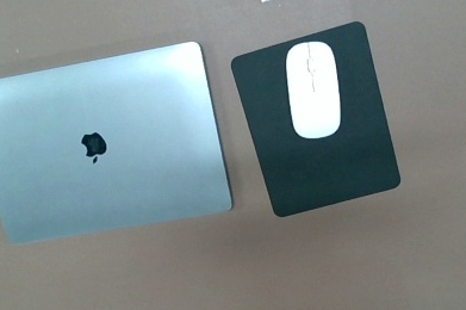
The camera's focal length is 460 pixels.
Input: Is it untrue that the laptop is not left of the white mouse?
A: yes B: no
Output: A: yes
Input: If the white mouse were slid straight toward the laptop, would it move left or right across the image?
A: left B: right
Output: A: left
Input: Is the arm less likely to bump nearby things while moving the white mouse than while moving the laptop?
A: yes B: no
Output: A: yes
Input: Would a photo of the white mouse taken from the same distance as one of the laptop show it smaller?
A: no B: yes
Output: B: yes
